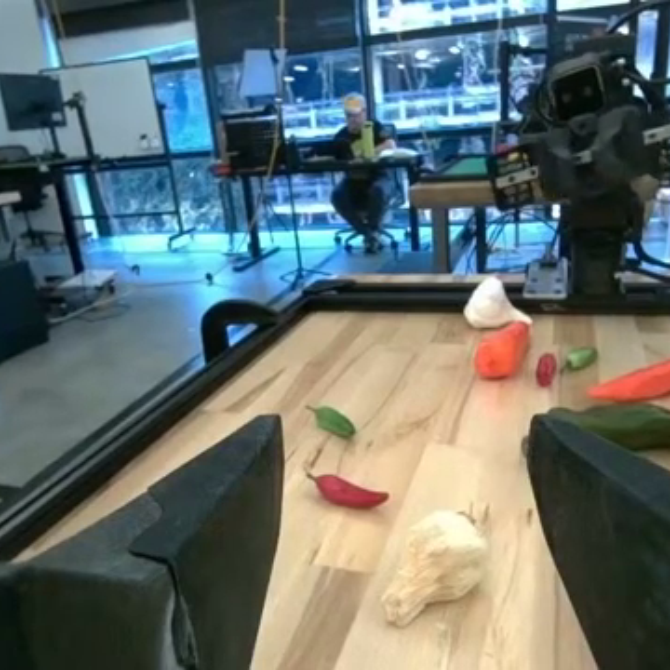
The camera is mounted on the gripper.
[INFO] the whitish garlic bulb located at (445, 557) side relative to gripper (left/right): right
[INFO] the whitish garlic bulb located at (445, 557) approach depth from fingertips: 15 centimeters
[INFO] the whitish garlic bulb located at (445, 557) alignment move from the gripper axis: right: 4 centimeters, then down: 15 centimeters
